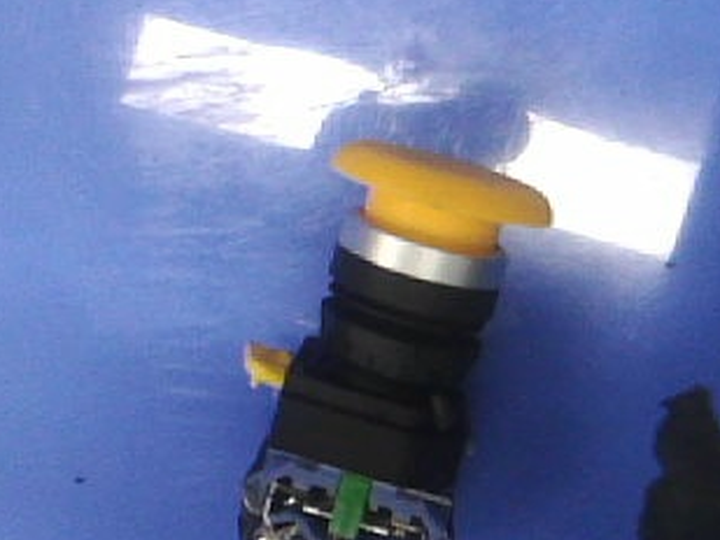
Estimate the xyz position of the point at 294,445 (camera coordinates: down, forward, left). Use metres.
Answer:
(0.029, 0.189, 0.011)

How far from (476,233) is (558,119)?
0.039 m

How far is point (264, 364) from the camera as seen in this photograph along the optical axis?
7.61 inches

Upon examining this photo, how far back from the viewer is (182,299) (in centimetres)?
21.9

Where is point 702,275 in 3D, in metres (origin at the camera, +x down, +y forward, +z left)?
(0.001, 0.211, -0.062)

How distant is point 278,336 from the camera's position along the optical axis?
8.60 inches

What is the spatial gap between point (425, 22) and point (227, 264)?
0.058 metres

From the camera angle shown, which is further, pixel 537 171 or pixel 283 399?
pixel 537 171

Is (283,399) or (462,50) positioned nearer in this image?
(283,399)

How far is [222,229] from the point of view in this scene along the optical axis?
217 millimetres

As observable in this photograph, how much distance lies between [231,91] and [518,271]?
0.063 m

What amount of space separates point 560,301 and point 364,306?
0.045 metres

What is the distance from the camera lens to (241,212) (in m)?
0.216

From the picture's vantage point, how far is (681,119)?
20.8 cm

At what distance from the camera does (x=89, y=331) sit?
0.221m

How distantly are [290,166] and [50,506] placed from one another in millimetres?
84

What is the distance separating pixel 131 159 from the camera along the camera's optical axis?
216mm

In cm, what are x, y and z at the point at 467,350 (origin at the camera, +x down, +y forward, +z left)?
(1.3, 19.0, -1.8)

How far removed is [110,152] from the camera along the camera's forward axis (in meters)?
0.216
